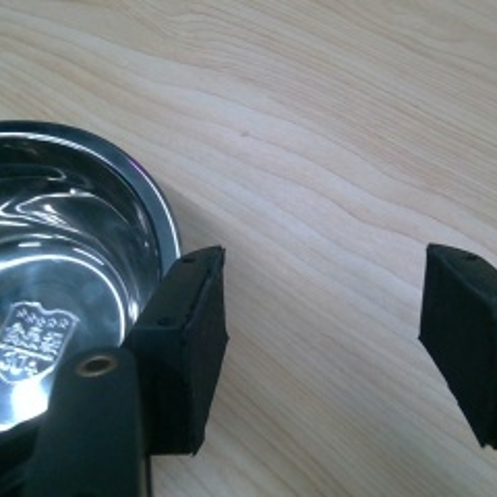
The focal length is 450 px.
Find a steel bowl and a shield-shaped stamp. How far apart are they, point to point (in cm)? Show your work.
Steel bowl: pixel (15, 251), depth ≈ 17.5 cm
Shield-shaped stamp: pixel (36, 330), depth ≈ 17.0 cm
Gap across the image ≈ 3.2 cm
Depth gap = 17.5 - 17.0 = 0.5 cm
Straight-line distance = √(gap across the image² + depth gap²) = √(3.2² + 0.5²) = 3.2 cm
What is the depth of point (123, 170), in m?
0.14
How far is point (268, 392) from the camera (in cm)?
16.6
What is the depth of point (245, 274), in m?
0.19
